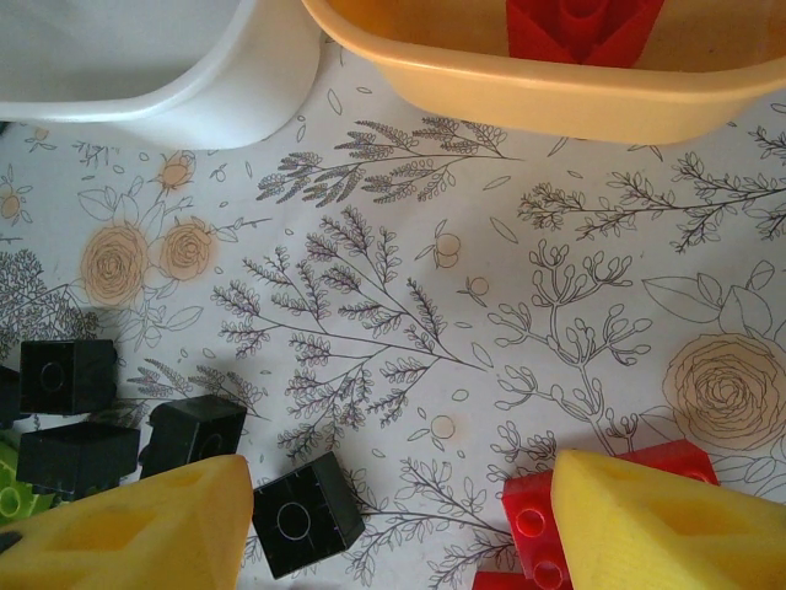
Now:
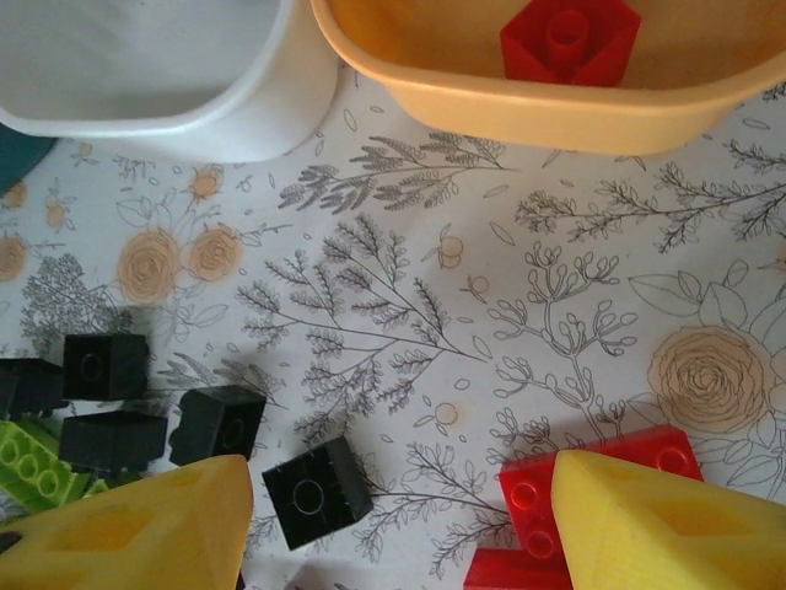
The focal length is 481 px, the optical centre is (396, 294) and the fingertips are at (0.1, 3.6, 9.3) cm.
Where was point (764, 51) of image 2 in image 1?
out of view
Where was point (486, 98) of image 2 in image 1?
[488, 79]
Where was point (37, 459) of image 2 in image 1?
out of view
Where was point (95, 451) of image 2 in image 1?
[58, 469]
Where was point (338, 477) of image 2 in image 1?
[326, 498]
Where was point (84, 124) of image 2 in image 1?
[38, 106]
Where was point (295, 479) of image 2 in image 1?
[279, 502]
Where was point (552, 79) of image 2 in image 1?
[563, 58]
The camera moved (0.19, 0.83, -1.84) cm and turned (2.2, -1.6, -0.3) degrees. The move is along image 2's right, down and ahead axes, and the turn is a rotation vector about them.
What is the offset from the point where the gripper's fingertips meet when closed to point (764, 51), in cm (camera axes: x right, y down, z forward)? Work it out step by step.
In image 1: out of view, so can't triangulate
Depth by eye: about 16.3 cm
Right of the camera: about 12.6 cm
Down from the camera: about -8.4 cm
From the fingertips = (right, down, depth) - fingertips = (12.6, -8.4, 16.3) - (0.1, 3.6, 9.3) = (12.5, -12.0, 7.0) cm
If I closed now, would that point be between the fingertips? no
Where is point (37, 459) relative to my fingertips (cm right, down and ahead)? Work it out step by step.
In image 1: out of view, so can't triangulate
Depth by eye: about 24.2 cm
Right of the camera: about -18.3 cm
Down from the camera: about 8.4 cm
From the fingertips = (right, down, depth) - fingertips = (-18.3, 8.4, 24.2) - (0.1, 3.6, 9.3) = (-18.4, 4.8, 14.9) cm
If I closed now, would that point be between the fingertips? no
